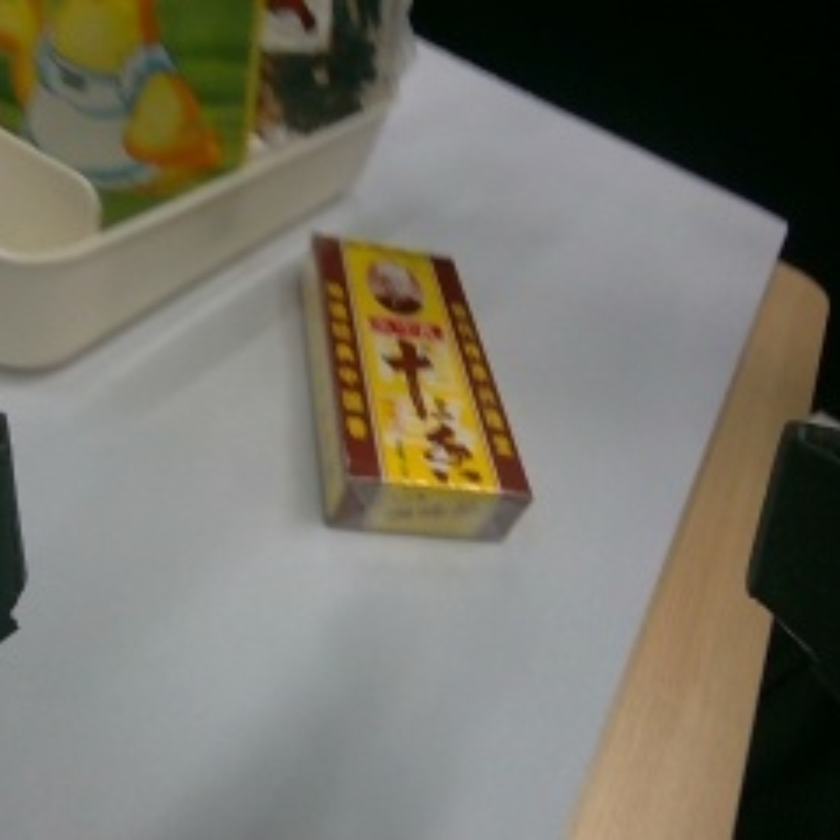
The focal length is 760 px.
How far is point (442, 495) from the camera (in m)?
0.218
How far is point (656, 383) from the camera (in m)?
0.324
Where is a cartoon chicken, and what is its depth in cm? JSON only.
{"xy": [106, 96], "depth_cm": 22.4}
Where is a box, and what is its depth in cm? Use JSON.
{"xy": [421, 456], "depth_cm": 22.2}
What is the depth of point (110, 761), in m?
0.167
